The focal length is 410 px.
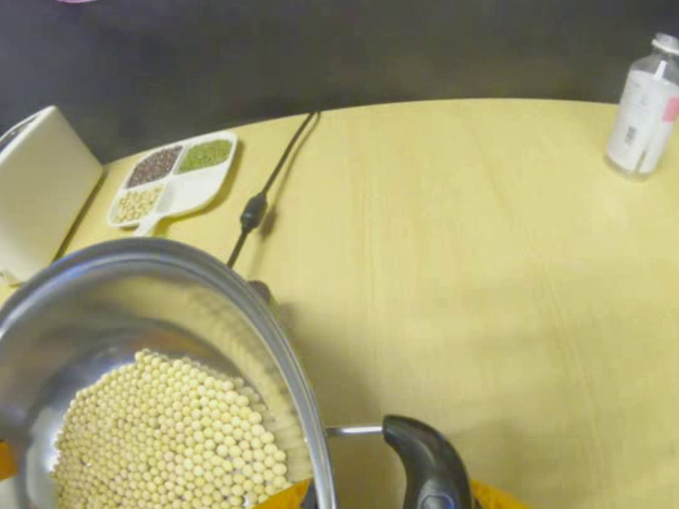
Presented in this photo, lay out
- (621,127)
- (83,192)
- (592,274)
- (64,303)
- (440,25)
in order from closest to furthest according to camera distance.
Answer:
1. (64,303)
2. (592,274)
3. (621,127)
4. (440,25)
5. (83,192)

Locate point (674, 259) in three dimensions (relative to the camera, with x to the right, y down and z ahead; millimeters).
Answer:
(298, -10, 273)

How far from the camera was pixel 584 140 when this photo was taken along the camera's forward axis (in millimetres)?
405

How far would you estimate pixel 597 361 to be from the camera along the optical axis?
234mm

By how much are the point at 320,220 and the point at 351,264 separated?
6.8 cm

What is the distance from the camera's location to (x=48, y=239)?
38.2cm

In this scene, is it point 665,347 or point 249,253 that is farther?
point 249,253

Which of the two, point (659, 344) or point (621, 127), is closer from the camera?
point (659, 344)

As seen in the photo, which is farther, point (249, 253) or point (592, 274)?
point (249, 253)

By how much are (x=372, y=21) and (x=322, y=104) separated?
0.150 m

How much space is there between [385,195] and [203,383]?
0.846ft

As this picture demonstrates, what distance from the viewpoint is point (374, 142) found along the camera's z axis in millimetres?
448

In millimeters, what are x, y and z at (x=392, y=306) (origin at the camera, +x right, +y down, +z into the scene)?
(40, 44, 299)

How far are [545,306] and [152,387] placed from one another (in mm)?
277

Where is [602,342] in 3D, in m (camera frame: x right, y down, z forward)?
(0.191, 0.066, 0.242)

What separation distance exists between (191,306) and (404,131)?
364mm

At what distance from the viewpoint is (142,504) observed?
0.522 feet

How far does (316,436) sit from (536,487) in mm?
178

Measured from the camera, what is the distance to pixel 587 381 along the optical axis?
0.226m

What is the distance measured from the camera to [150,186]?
441 mm

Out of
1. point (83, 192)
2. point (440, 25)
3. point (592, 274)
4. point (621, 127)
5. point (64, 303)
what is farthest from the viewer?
point (83, 192)

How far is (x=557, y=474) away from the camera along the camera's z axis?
189 millimetres

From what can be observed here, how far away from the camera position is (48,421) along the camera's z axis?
0.203m
